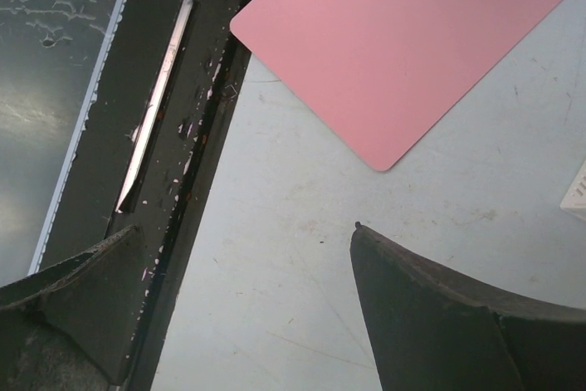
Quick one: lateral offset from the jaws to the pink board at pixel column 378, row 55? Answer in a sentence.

For the fingers to line up with the pink board at pixel column 378, row 55, the hand should shift 13.0 centimetres right.

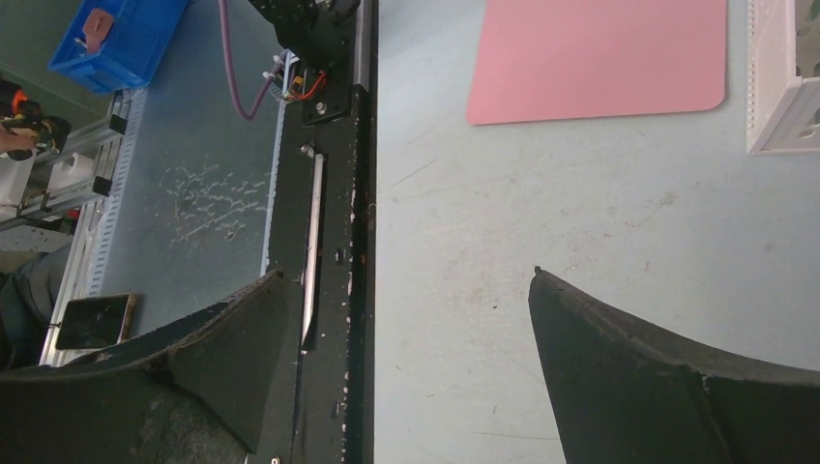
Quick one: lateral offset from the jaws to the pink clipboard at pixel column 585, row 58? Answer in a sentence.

For the fingers to line up with the pink clipboard at pixel column 585, row 58, the hand should shift 16.4 centimetres right.

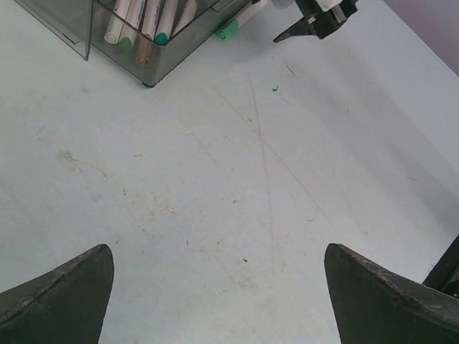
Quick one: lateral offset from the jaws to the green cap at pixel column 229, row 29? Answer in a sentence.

For the fingers to line up with the green cap at pixel column 229, row 29, the hand should shift 1.4 centimetres right.

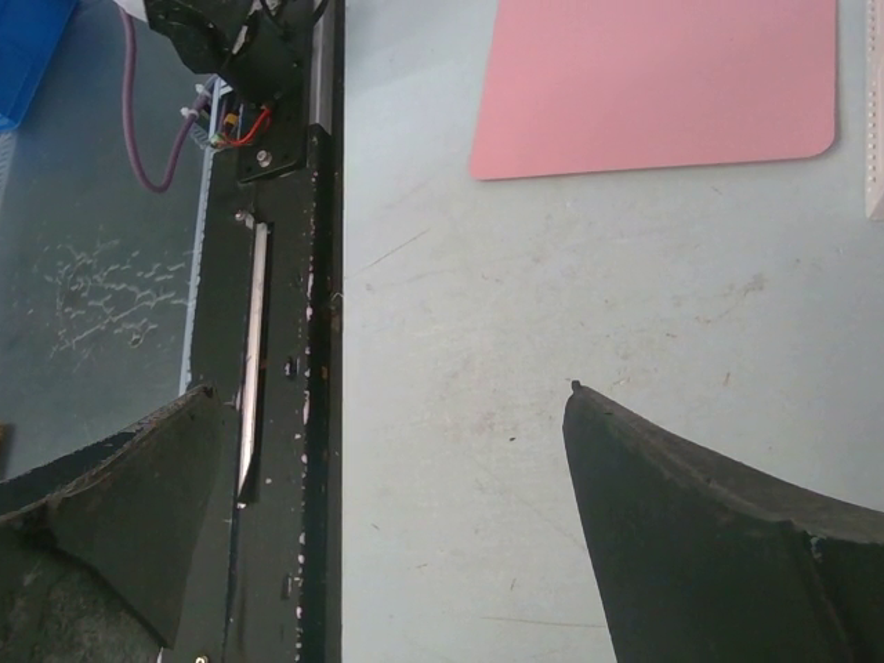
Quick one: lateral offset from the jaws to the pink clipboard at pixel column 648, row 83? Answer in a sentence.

For the fingers to line up with the pink clipboard at pixel column 648, row 83, the hand should shift 16.7 centimetres right.

